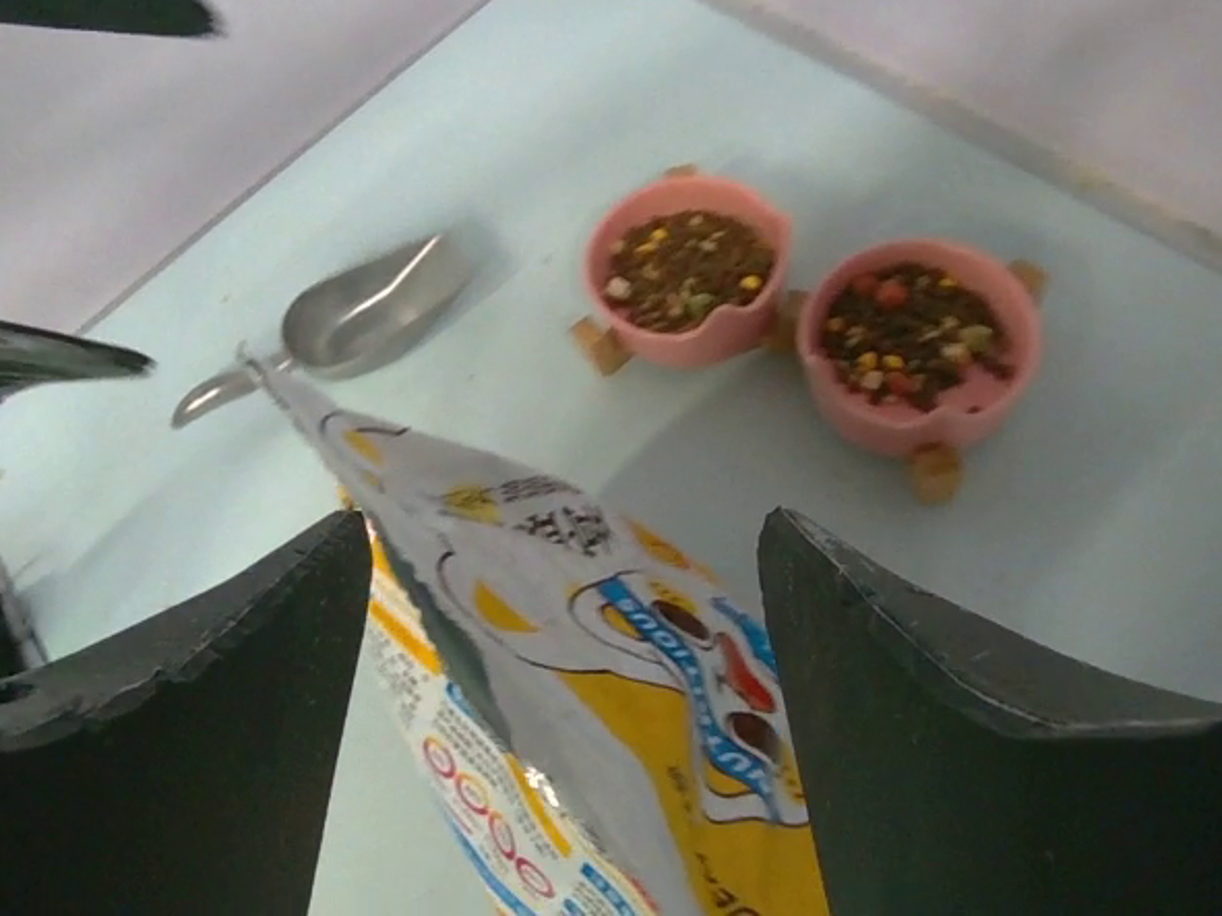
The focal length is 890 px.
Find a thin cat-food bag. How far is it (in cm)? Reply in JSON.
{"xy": [606, 656], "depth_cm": 25.9}
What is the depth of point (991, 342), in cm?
51.0
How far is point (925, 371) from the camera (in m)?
0.509
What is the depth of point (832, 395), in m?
0.497
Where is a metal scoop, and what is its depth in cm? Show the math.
Position in the image: (362, 315)
Endpoints: (184, 398), (471, 270)
Size in the image = √((471 − 184)² + (398 − 270)²) = 314 px
True size ≈ 23.9 cm
Distance = focal length × true size ÷ size in the image = 890 × 23.9 ÷ 314 = 67.7 cm
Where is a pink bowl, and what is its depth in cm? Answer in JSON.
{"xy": [886, 429], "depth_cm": 48.0}
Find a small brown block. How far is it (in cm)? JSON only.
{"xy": [600, 346], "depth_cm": 57.1}
